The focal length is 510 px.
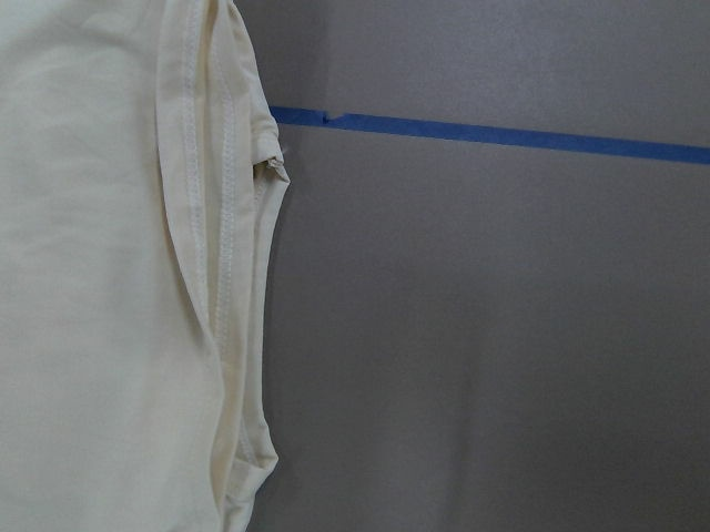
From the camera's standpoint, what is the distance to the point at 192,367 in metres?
0.278

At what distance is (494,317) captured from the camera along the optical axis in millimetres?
283

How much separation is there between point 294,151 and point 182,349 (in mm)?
128

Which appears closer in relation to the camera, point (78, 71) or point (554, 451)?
point (554, 451)

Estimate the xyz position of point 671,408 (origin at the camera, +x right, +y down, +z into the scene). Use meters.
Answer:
(0.169, 0.078, 0.275)

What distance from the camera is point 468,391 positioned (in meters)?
0.277

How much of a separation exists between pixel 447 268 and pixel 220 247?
5.04 inches

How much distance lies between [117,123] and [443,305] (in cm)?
21.2

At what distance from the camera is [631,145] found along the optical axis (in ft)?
0.967

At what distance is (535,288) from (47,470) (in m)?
0.278

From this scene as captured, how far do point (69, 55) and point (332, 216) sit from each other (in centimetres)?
17.8

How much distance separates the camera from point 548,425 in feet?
0.901

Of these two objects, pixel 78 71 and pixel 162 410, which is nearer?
pixel 162 410

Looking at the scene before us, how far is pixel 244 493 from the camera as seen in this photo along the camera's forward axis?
0.879 ft

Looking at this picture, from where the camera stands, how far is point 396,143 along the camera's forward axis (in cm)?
29.7

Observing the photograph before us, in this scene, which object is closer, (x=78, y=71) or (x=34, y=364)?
(x=34, y=364)

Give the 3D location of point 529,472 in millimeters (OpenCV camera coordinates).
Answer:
(92, 110, 271)

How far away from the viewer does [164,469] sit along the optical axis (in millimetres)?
269

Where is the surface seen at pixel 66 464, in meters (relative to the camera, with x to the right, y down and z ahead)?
(-0.153, 0.106, 0.269)

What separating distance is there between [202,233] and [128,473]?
0.133 m

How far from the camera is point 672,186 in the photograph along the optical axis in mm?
291
